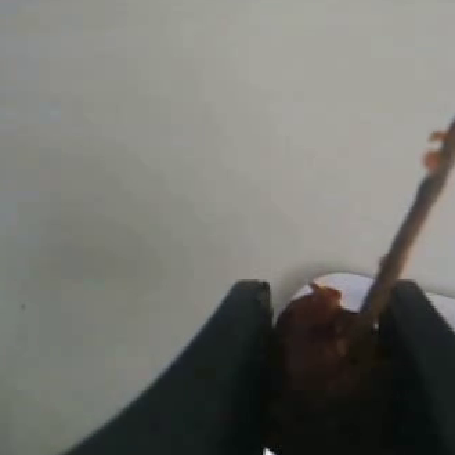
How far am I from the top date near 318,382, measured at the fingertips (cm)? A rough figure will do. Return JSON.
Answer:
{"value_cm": 2}
